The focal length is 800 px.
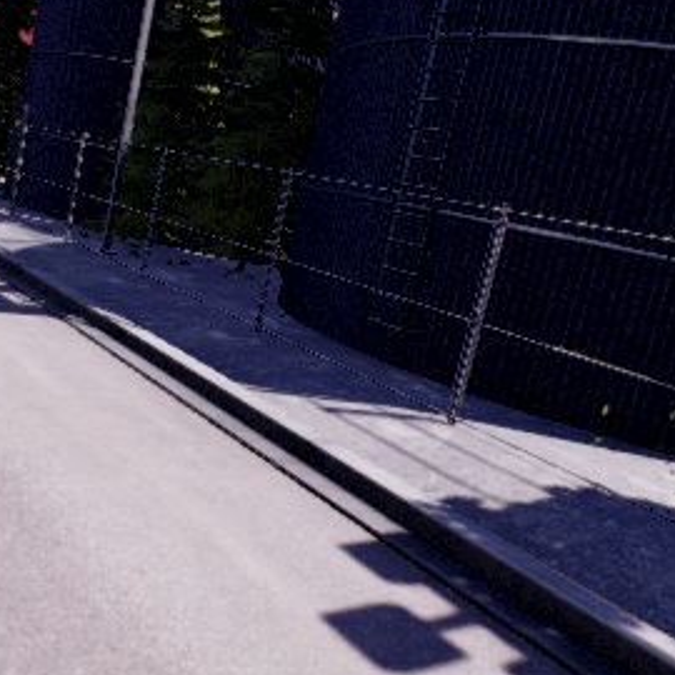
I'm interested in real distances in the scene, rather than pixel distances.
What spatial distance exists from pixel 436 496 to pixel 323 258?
29.1 feet

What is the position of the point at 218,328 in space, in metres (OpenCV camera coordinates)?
(-2.24, -0.17, 15.00)

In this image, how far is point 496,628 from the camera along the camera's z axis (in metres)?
5.93

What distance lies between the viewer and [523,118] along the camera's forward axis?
13.3 m

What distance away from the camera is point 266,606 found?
5.50m

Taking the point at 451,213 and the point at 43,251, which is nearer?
the point at 451,213

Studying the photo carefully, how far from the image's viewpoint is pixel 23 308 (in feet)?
43.6

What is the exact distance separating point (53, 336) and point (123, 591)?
7.35 metres

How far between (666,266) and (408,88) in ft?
19.2

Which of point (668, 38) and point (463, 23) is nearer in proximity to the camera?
point (668, 38)

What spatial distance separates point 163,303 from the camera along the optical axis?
16540 millimetres

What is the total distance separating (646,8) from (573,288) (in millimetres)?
4419

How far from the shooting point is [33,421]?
26.5 feet

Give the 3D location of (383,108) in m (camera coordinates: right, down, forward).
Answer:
(0.90, -4.50, 15.66)

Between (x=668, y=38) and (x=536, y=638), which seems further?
(x=668, y=38)

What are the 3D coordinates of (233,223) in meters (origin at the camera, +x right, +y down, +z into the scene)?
(-3.09, -3.39, 23.67)

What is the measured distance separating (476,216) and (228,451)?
724 cm

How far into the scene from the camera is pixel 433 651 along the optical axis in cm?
542

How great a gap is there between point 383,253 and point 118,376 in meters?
6.11

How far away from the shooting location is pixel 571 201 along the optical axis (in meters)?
13.0

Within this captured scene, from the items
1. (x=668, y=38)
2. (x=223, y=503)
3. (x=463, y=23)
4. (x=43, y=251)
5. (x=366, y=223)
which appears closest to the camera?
(x=223, y=503)

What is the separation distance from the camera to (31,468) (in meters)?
6.89

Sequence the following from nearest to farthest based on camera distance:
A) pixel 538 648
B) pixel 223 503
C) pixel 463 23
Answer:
pixel 538 648 < pixel 223 503 < pixel 463 23
